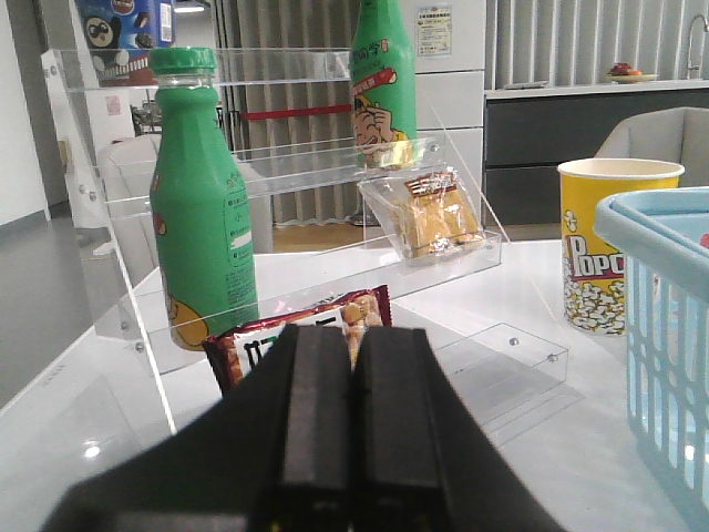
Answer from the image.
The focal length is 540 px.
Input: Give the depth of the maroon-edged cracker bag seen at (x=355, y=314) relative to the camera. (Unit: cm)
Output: Somewhere near 39.3 cm.
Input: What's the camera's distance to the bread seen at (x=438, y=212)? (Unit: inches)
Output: Estimated at 20.2 in.
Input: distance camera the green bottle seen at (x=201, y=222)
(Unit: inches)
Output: The camera is 14.2 in from the green bottle seen at (x=201, y=222).
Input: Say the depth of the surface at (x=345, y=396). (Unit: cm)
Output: Somewhere near 9.3 cm.
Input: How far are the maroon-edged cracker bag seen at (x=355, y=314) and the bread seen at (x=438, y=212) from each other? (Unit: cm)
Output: Estimated: 16.4 cm.
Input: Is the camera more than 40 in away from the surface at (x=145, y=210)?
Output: No.
